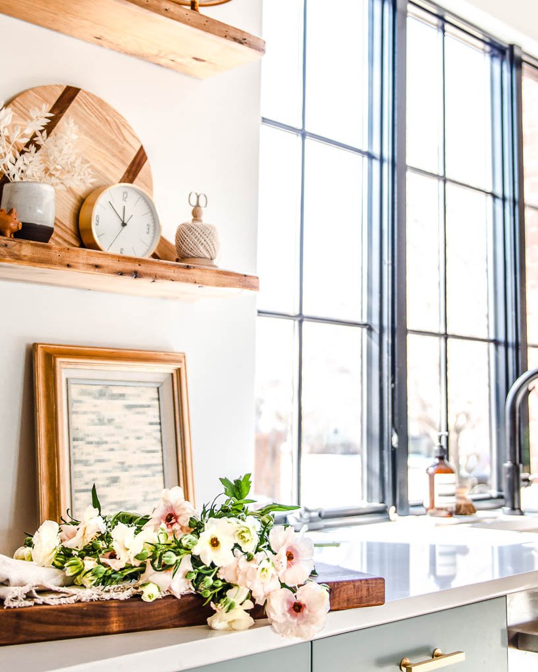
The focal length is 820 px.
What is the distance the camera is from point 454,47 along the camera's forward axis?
2.91m

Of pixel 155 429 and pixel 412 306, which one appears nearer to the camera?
pixel 155 429

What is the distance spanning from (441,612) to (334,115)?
5.13ft

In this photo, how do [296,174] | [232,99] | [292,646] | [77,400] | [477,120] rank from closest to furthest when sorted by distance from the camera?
1. [292,646]
2. [77,400]
3. [232,99]
4. [296,174]
5. [477,120]

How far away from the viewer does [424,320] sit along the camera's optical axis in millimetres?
2690

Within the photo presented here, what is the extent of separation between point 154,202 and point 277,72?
78 centimetres

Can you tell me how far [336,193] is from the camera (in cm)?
245

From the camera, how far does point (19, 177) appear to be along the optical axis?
1.48 metres

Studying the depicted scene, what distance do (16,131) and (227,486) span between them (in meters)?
0.76

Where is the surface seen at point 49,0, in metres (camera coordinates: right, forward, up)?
(-0.40, 1.48, 0.61)

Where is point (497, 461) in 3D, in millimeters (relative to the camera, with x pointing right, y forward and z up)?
(802, 2890, -441)

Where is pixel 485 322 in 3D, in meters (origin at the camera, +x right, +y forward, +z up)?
(0.78, 2.95, 0.05)

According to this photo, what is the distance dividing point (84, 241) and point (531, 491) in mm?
1971

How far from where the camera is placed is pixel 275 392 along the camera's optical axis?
2.22 meters

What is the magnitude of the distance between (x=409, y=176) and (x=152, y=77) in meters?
1.16

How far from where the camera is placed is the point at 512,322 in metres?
2.99

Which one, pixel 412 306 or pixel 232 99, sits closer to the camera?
pixel 232 99

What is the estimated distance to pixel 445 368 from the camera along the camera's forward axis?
2.74 m

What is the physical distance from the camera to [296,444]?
2.24 metres

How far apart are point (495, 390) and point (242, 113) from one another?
1.49 metres

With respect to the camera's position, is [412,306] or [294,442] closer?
[294,442]

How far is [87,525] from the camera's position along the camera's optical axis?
1222mm

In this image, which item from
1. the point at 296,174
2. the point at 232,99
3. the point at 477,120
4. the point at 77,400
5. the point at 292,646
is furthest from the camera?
the point at 477,120
